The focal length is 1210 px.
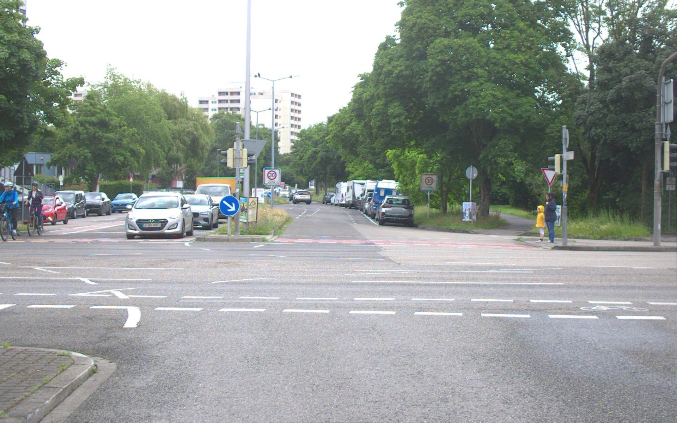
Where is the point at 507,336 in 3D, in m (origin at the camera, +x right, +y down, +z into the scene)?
(1.60, 1.19, 11.26)

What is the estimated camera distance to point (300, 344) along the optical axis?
10586mm

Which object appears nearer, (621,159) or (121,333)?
(121,333)

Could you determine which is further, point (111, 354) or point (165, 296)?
point (165, 296)

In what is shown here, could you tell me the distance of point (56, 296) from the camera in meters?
14.8

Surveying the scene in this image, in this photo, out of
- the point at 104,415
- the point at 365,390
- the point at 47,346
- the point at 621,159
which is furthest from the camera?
the point at 621,159

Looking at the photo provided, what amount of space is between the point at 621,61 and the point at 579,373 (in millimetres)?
45852

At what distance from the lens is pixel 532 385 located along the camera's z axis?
343 inches

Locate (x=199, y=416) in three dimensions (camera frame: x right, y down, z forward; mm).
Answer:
(-861, 1308, 7610)

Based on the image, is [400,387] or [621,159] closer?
[400,387]

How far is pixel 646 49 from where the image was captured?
2135 inches

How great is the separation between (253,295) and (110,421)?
7888 mm

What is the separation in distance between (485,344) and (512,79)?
153 feet

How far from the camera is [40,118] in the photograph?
137 ft

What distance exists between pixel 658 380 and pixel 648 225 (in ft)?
129

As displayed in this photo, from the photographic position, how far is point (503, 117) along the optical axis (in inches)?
2121

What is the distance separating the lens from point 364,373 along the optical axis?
916 centimetres

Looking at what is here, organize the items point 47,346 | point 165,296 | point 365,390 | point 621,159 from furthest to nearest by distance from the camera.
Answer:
point 621,159, point 165,296, point 47,346, point 365,390

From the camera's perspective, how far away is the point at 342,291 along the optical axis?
53.2 feet

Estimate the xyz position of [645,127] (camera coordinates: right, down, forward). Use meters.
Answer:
(13.35, -3.41, 52.19)

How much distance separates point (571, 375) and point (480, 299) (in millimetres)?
6032

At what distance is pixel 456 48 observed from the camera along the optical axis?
55.1m

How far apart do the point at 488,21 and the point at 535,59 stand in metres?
3.13
